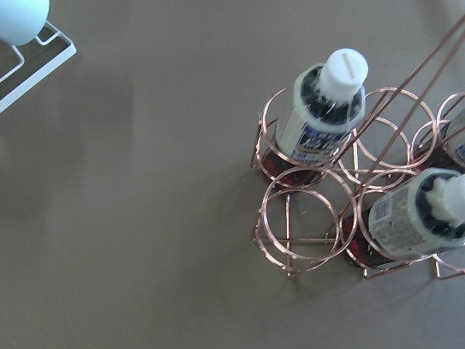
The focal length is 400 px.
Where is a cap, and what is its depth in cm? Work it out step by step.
Position in the image: (343, 75)
Edge pixels: (325, 64), (361, 86)
Size in the image = sqrt((361 - 325)**2 + (86 - 64)**2) = 42 px
Actual size ~ 3.3 cm
Distance from the camera = focal length * actual size / size in the image = 400 * 3.3 / 42 = 31.4 cm
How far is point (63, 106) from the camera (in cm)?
46.9
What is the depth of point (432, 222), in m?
0.311
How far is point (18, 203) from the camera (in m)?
0.432
